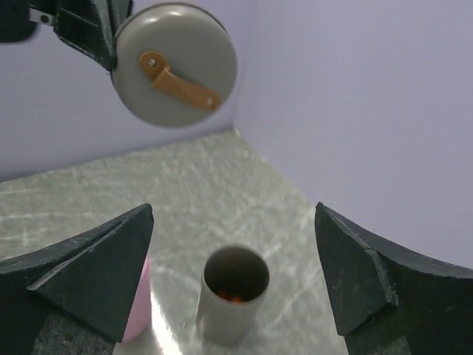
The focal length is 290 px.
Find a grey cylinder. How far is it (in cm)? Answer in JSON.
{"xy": [235, 274], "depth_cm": 51.7}
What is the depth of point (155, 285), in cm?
56.4
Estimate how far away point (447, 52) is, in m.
0.476
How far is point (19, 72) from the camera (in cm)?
61.1
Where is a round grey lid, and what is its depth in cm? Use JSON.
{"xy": [179, 31], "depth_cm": 20.6}
